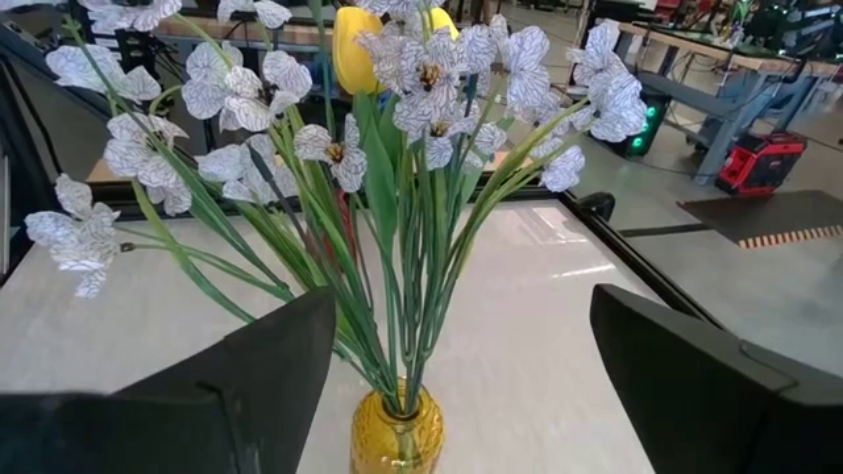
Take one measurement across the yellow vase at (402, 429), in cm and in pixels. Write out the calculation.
Actual size ≈ 5.9 cm
Edge pixels: (352, 429), (444, 429)
Apparent size = 444 - 352 = 92 px
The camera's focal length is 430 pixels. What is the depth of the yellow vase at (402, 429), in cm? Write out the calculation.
Depth = focal length × actual size / apparent size = 430 × 5.9 / 92 = 27.6 cm
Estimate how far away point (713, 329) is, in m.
0.08
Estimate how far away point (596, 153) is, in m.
3.43
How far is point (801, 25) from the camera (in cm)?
274.4
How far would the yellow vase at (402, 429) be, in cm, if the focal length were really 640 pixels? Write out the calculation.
Depth = focal length × actual size / apparent size = 640 × 5.9 / 92 = 41.0 cm
